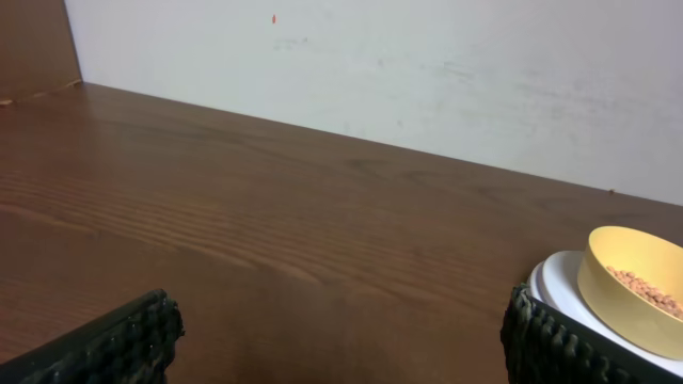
In image terms, is the bowl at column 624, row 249 left of the end effector? Answer: no
Measured only along the gripper's pointing direction, how far away from the fingertips is the bowl? Reply in plain English. Answer: 198 mm in the pointing direction.
